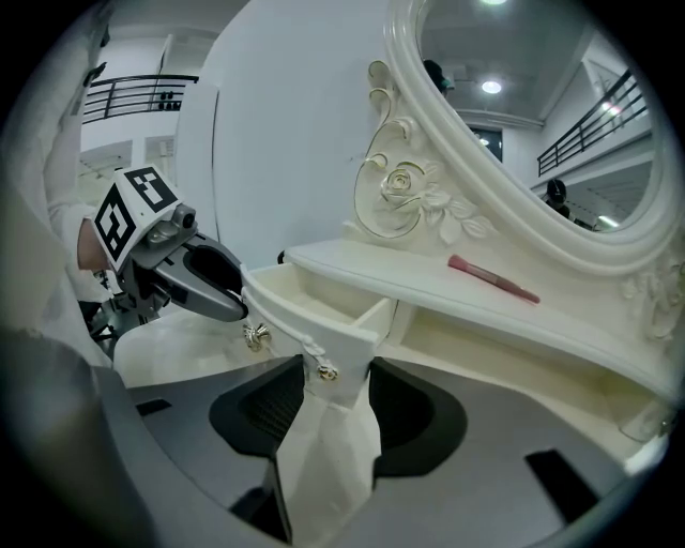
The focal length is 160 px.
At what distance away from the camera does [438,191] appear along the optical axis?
0.183 meters

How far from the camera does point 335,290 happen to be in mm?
173

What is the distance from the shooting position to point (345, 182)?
0.302 metres

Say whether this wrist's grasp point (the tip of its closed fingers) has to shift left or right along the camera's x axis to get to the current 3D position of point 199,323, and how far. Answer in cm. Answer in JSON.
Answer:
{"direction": "left", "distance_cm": 20.7}

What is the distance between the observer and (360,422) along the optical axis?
0.105m

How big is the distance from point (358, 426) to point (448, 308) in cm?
11.8

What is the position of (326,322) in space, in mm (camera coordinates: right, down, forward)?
(-8, 26, 91)

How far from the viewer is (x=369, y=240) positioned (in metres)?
0.271

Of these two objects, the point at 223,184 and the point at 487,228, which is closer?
the point at 487,228

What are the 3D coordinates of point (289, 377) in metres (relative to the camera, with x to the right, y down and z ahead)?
(-0.028, 0.055, 0.078)

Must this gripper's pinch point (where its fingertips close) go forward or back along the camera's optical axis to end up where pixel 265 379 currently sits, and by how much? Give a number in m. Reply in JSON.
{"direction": "back", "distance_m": 0.044}

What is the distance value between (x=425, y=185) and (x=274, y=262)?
52.3 cm

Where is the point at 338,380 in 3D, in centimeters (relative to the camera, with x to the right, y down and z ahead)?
(-0.1, 7.0, 9.9)

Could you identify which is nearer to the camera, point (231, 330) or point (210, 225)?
point (231, 330)

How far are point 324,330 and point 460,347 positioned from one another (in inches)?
7.64

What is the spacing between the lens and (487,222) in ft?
0.509

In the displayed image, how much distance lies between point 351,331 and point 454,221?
20.3 cm

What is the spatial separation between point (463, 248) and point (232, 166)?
0.947m

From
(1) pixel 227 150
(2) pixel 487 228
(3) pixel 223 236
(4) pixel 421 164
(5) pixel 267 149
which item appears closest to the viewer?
(2) pixel 487 228

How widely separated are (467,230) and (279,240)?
493 millimetres

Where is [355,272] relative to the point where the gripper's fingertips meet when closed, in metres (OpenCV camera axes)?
(0.021, -0.058, 0.046)

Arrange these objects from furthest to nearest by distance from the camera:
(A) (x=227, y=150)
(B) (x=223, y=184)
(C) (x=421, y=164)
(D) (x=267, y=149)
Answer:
(B) (x=223, y=184)
(A) (x=227, y=150)
(D) (x=267, y=149)
(C) (x=421, y=164)

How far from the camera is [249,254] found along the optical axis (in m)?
0.683

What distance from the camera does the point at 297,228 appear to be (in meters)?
0.433

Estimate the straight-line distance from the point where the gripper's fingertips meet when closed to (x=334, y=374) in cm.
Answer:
1.5

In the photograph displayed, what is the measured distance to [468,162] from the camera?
0.137m

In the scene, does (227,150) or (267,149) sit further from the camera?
(227,150)
